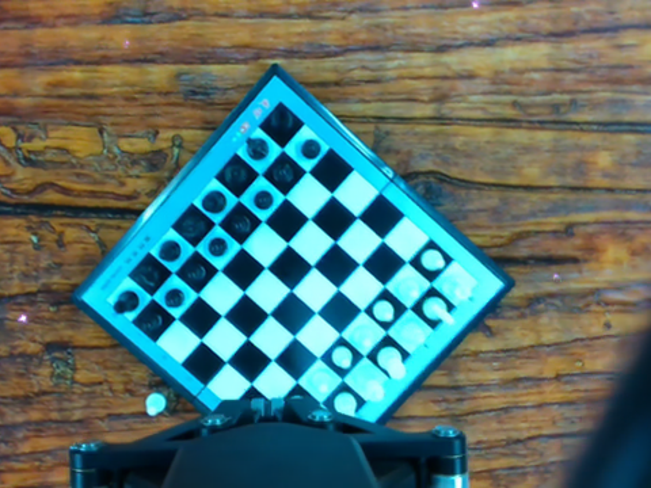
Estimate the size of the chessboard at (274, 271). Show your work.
Actual span ≈ 21.9 cm
Edges: (174, 181), (410, 393)
Span in the image = √((410 - 174)² + (393 - 181)²) = 317 px
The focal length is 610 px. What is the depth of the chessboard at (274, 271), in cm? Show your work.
Distance = focal length × actual span / span in the image = 610 × 21.9 / 317 = 42.1 cm
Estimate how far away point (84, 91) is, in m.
0.423
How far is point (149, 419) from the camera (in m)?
0.445
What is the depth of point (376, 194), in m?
0.412
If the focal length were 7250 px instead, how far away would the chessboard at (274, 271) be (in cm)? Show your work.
Distance = focal length × actual span / span in the image = 7250 × 21.9 / 317 = 500.9 cm
